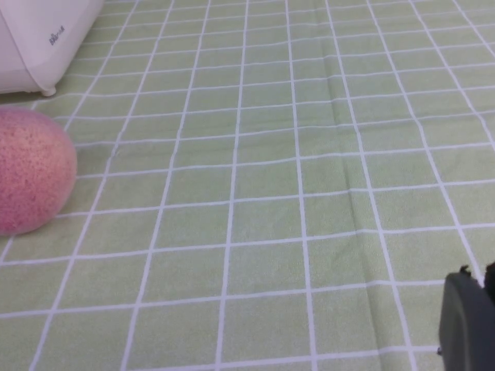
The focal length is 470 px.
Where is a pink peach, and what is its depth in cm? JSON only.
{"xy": [14, 150], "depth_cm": 27.4}
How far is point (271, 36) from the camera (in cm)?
49.9
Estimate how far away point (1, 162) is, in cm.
27.1
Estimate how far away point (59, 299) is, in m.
0.271
